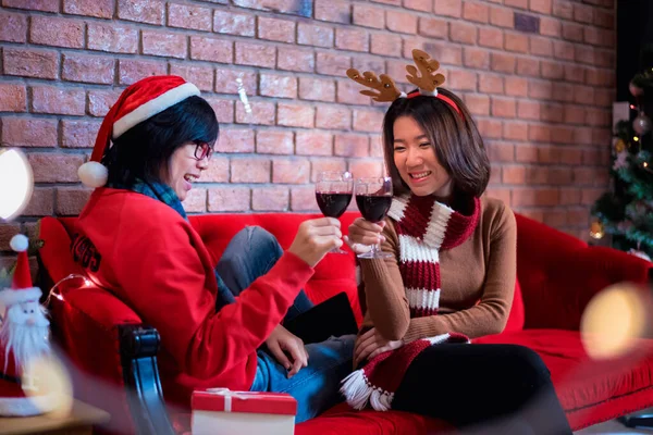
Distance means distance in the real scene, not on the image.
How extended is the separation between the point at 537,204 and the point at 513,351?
78.8 inches

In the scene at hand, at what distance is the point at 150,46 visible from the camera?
90.0 inches

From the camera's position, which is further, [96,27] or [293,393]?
[96,27]

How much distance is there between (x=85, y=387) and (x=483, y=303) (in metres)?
1.06

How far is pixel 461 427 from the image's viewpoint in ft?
5.95

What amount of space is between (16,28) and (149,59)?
1.31 ft

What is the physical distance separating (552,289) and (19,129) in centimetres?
195

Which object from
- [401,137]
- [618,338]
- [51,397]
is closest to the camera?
[51,397]

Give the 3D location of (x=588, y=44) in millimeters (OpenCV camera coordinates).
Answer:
(1355, -899, 3867)

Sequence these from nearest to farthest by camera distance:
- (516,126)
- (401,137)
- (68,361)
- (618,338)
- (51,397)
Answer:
(51,397) < (68,361) < (401,137) < (618,338) < (516,126)

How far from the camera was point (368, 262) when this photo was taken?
183cm

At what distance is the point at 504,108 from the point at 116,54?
1.87m

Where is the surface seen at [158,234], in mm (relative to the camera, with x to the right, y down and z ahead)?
(-325, 33, 1443)

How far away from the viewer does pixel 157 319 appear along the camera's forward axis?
4.77 ft

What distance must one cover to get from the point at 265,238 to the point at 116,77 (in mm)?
663

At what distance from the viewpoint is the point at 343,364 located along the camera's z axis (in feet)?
6.44

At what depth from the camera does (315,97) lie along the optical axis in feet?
8.92

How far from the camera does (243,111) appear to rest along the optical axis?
8.29 ft

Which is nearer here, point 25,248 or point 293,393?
point 25,248

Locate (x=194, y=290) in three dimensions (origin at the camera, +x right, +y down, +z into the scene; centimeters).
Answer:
(-26, 14, 145)

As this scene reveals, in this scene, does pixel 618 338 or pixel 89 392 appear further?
pixel 618 338

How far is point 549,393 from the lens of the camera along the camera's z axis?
171 cm

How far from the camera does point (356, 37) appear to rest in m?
2.83
